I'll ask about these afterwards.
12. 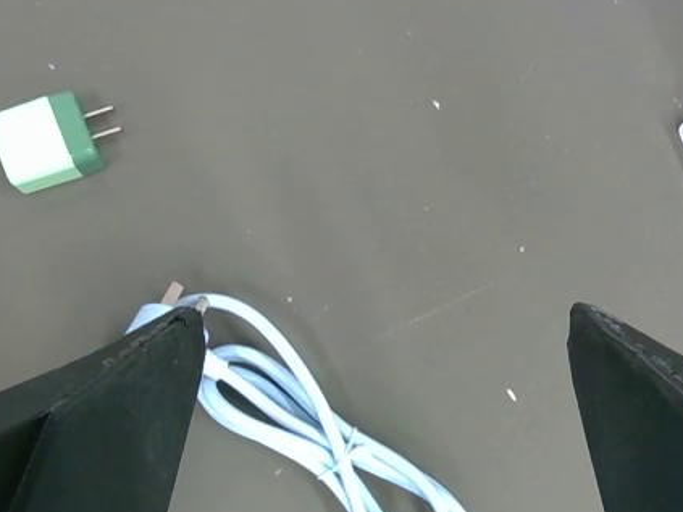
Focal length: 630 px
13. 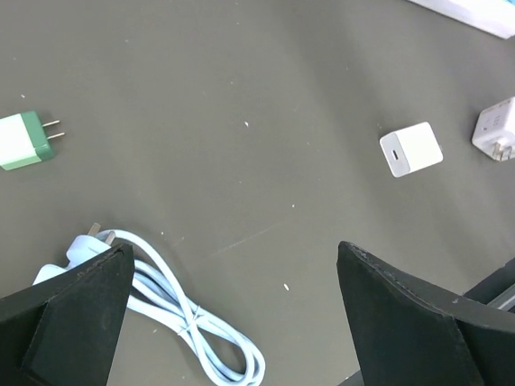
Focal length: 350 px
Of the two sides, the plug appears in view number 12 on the left.
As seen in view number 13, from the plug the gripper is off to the right.
